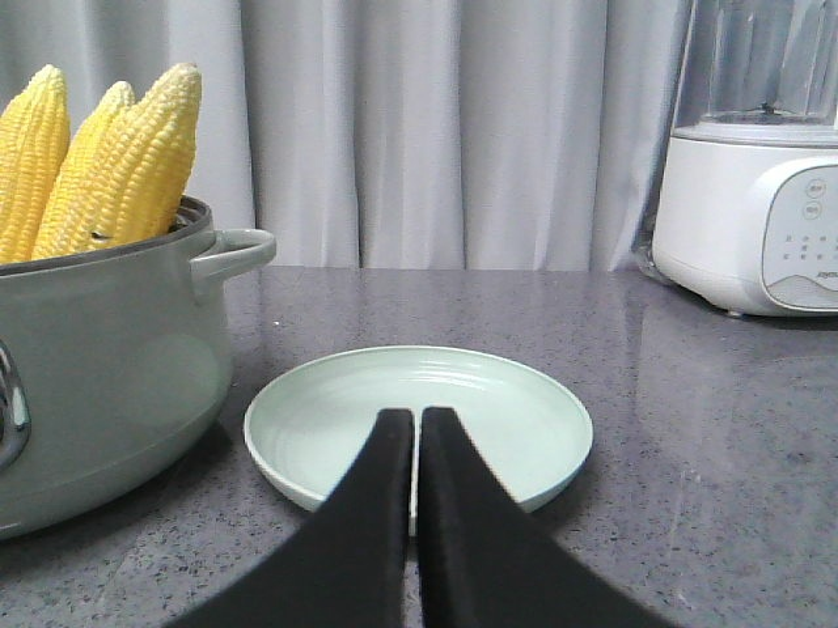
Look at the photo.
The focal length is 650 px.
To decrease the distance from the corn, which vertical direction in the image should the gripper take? up
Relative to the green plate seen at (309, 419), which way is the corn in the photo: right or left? left
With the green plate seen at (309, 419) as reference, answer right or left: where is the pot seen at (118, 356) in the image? left
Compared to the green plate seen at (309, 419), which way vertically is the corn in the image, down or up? up
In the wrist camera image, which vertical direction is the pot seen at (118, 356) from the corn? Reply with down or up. down
